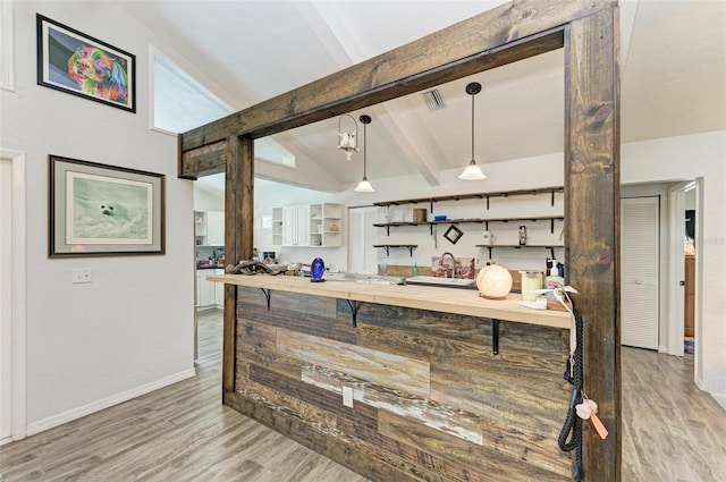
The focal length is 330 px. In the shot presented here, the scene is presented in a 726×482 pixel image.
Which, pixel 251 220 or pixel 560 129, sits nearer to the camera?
pixel 251 220

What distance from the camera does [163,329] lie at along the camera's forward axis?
3.31m

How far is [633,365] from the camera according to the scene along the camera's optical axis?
381cm

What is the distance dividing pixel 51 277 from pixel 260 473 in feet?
7.25

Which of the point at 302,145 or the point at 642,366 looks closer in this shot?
the point at 642,366

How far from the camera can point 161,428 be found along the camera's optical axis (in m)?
2.56

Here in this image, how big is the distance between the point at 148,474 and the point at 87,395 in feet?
3.97

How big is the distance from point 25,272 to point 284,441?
228 centimetres

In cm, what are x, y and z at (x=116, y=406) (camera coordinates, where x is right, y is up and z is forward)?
(-215, -144, 289)

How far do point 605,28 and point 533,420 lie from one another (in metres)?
1.70

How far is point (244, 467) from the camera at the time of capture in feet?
6.91

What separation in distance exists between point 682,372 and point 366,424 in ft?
12.6

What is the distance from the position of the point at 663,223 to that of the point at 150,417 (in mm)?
5976

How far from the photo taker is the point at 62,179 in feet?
8.66

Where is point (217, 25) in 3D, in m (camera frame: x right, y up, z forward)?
(-1.34, 1.98, 3.04)

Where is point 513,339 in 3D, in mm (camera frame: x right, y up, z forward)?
(715, -470, 1575)

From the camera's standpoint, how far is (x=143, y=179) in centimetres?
314

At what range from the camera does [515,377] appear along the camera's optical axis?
1565 millimetres

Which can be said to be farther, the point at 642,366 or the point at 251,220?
the point at 642,366

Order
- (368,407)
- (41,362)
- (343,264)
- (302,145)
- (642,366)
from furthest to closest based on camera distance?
(343,264)
(302,145)
(642,366)
(41,362)
(368,407)

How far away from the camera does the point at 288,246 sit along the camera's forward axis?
6637 millimetres

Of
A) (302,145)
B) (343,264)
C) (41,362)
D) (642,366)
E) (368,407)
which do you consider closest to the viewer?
(368,407)

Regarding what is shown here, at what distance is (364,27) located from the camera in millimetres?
2766
